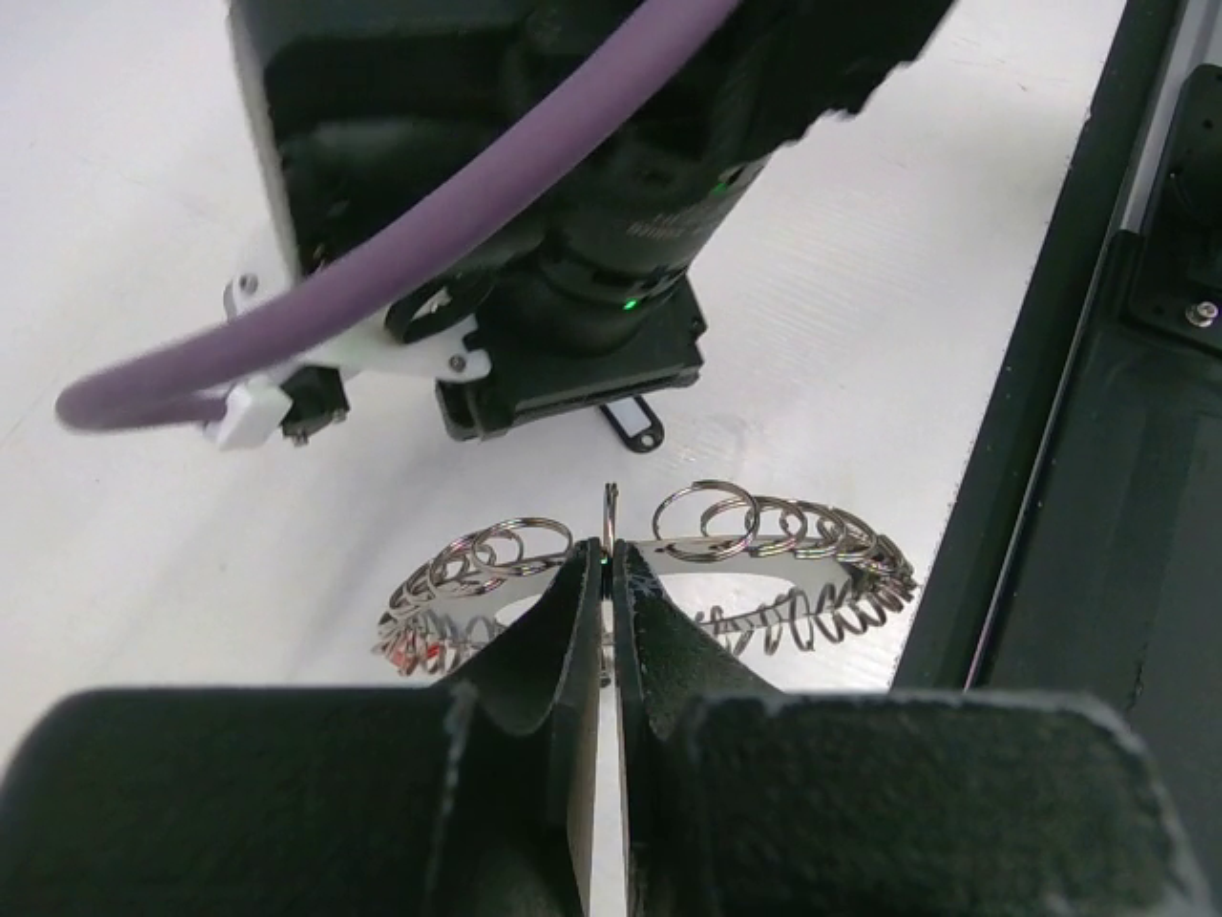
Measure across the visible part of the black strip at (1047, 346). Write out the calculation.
True span ~ 3.1 cm
Edges: (1012, 334), (1068, 353)
Span in the image = sqrt((1068 - 1012)**2 + (353 - 334)**2) = 59 px
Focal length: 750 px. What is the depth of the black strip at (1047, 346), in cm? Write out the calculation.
Depth = focal length * true span / span in the image = 750 * 3.1 / 59 = 39.4 cm
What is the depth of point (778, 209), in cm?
42.5
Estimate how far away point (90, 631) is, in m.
0.342
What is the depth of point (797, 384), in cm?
38.7
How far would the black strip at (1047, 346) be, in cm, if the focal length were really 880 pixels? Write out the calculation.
Depth = focal length * true span / span in the image = 880 * 3.1 / 59 = 46.2 cm
